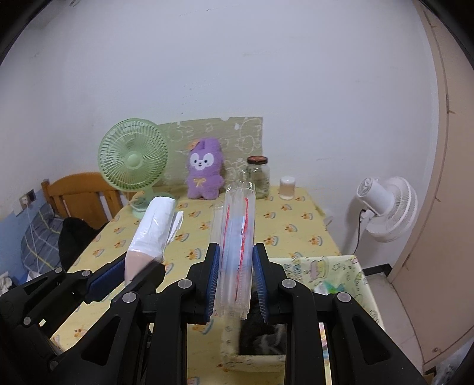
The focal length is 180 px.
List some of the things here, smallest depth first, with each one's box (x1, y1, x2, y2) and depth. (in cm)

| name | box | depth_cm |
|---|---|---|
| fabric storage box | [220, 255, 383, 372] | 25.4 |
| green electric fan | [98, 118, 170, 218] | 41.5 |
| glass jar | [241, 155, 270, 199] | 60.1 |
| white cup | [279, 176, 295, 200] | 60.6 |
| purple plush toy | [186, 137, 224, 200] | 62.5 |

